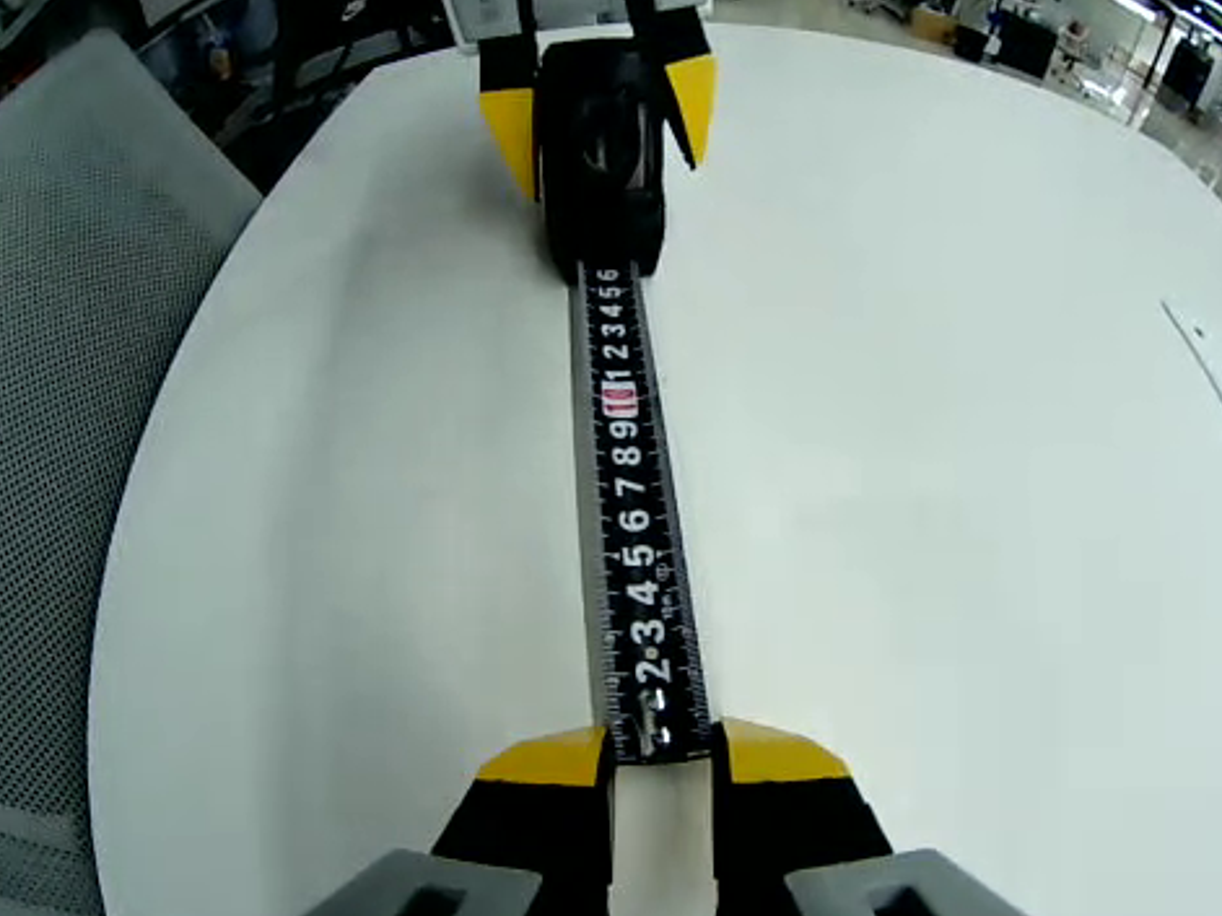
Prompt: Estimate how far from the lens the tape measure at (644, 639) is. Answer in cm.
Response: About 12.8 centimeters.

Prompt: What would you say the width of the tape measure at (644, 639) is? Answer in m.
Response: I'd say 0.023 meters.

